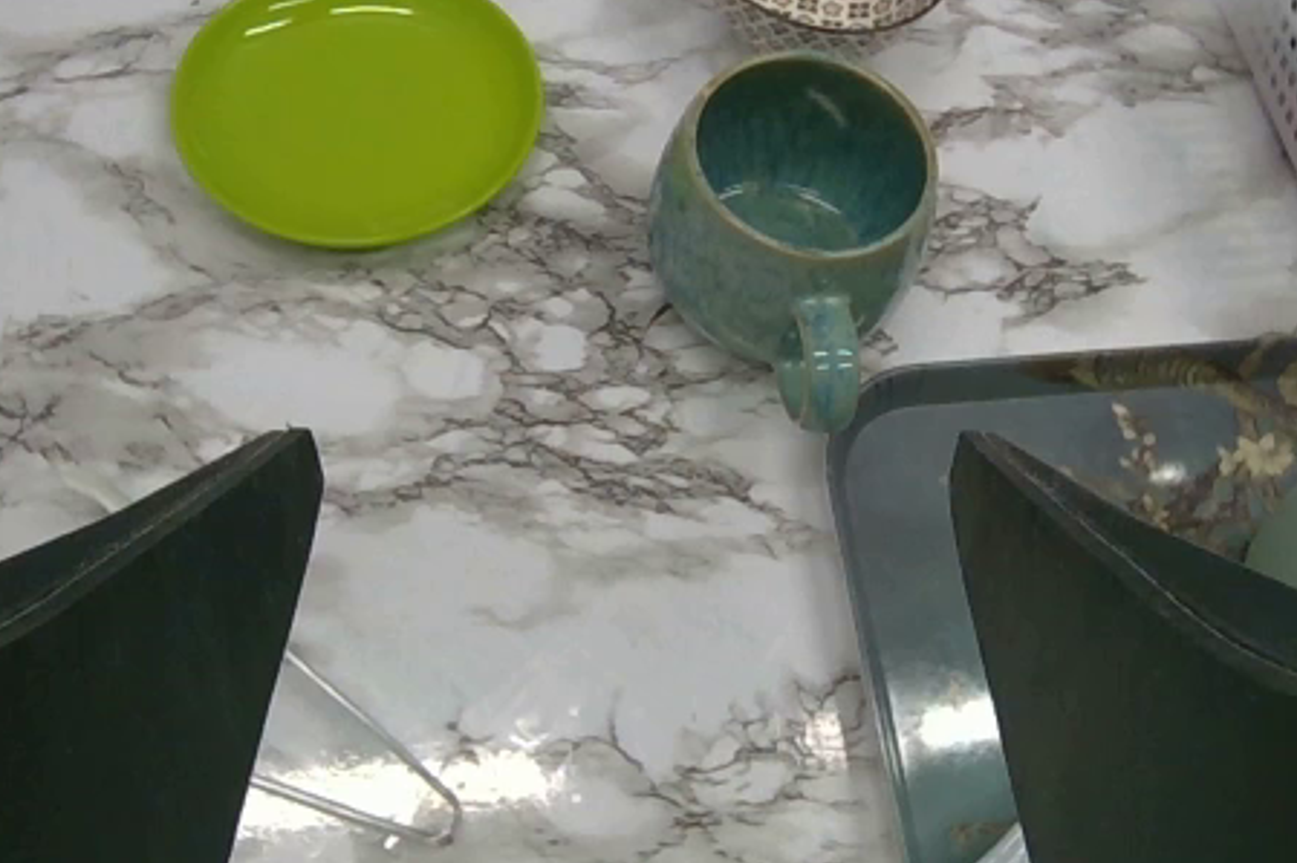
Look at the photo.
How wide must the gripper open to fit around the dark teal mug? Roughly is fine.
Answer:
10 cm
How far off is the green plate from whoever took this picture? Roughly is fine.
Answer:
The green plate sits about 49 cm away.
